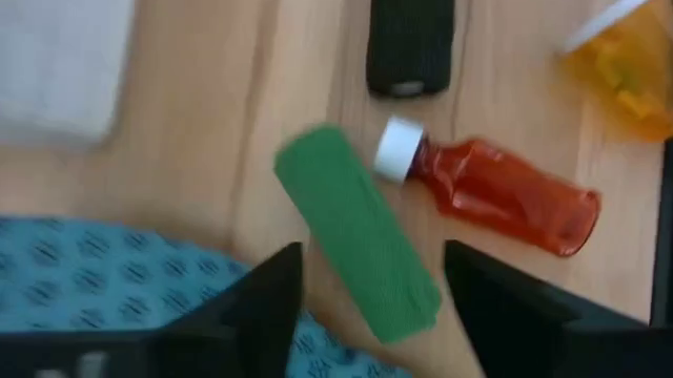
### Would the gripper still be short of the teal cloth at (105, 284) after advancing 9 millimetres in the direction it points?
Yes.

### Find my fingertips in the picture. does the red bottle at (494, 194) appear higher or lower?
In the picture, the red bottle at (494, 194) appears higher than the fingertips.

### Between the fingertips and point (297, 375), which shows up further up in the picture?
In the picture, the fingertips appear further up.

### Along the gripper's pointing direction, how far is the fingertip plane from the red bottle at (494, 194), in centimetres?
Approximately 5.9 centimetres.

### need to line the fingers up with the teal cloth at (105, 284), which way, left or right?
Looks like left.

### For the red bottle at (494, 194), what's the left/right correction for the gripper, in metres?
0.065 metres to the right, more or less.

